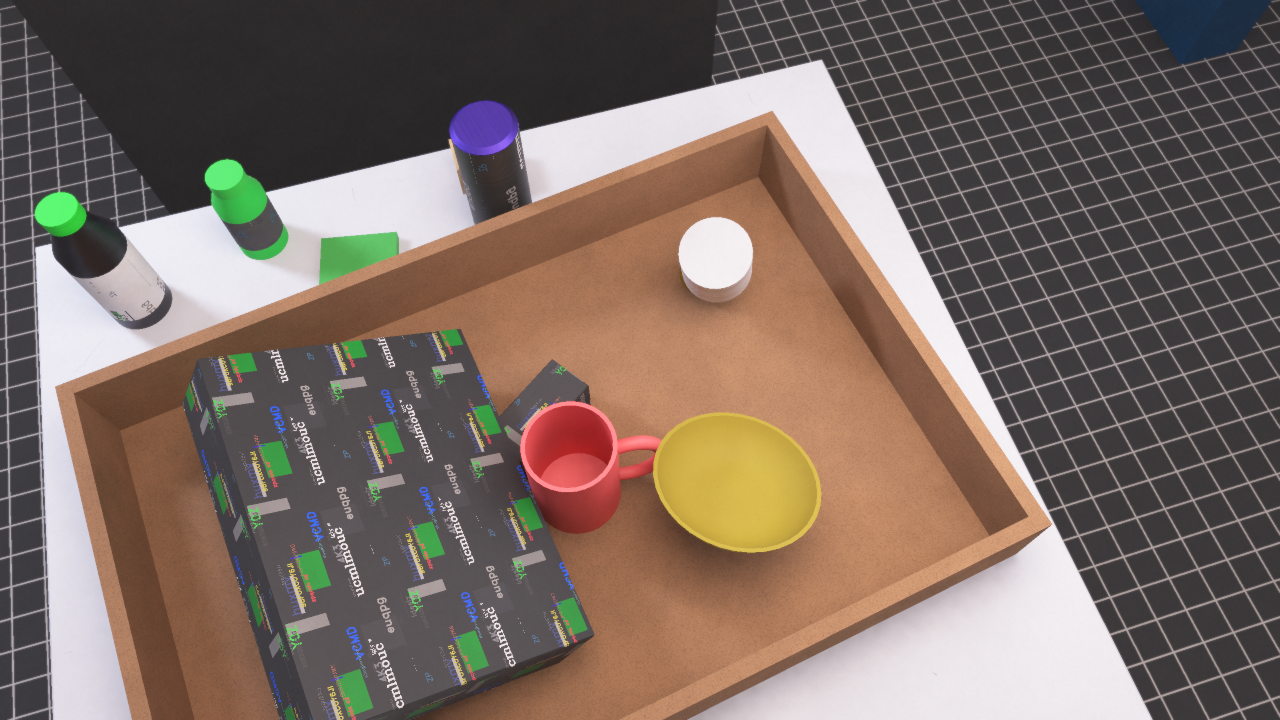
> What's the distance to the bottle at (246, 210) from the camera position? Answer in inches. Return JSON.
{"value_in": 32.0}
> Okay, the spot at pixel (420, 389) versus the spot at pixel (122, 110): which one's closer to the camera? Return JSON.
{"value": "spot at pixel (420, 389)"}
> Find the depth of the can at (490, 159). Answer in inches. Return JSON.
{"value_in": 30.1}
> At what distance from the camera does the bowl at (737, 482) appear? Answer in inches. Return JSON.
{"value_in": 28.5}
